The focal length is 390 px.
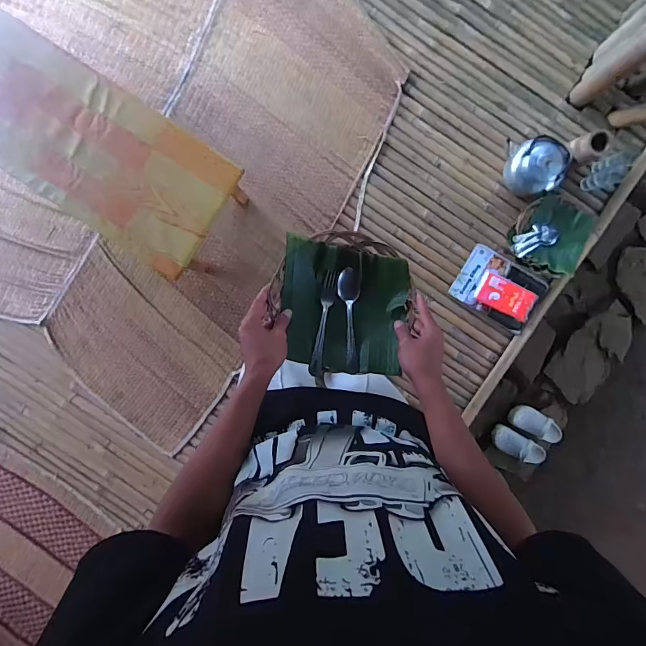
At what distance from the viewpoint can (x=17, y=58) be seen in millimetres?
1151

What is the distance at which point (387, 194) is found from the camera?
145.6cm

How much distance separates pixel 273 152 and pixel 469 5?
886 millimetres

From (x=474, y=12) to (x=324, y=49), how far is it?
565mm

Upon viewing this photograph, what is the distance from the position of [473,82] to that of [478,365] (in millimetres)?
1062

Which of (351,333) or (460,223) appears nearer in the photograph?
(351,333)

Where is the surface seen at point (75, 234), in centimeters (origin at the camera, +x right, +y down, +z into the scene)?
(-95.3, -34.3, 149.9)

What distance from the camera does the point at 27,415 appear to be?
157.3 centimetres

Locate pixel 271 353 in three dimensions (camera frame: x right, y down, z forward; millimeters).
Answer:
(-75, 45, 571)

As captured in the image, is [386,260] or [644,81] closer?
[386,260]

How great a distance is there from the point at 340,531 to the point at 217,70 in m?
1.640

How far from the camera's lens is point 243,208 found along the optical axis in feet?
4.743

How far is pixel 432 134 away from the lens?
4.777 ft

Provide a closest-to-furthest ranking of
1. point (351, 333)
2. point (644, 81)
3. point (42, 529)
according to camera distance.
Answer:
point (351, 333), point (644, 81), point (42, 529)

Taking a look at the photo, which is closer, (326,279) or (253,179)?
(326,279)

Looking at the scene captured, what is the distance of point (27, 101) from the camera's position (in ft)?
3.810

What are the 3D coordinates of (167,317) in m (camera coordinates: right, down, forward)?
(-0.607, -0.020, 1.513)

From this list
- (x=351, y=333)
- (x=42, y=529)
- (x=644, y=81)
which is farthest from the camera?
(x=42, y=529)

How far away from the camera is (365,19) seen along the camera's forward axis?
141.5 cm

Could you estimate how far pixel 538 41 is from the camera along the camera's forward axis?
1423mm

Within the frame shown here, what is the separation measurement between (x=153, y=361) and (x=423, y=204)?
1.216 metres

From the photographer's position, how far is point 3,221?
61.70 inches

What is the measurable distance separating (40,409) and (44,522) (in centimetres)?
46.4
